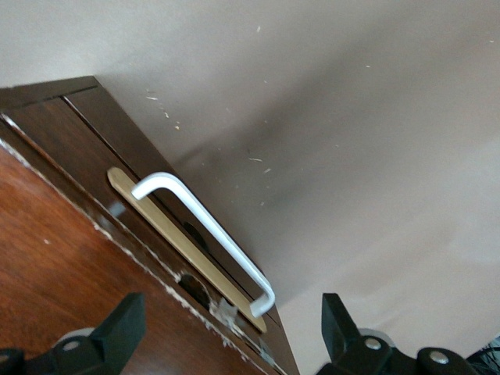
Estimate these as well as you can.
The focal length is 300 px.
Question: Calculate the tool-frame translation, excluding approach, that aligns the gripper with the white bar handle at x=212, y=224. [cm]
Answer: left 2.1 centimeters and up 2.9 centimeters

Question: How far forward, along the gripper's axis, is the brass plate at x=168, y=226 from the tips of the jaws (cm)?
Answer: 7.5 centimeters

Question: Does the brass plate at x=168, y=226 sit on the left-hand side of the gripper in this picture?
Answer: yes

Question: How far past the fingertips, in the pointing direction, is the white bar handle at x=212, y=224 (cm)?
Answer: 7.7 centimeters

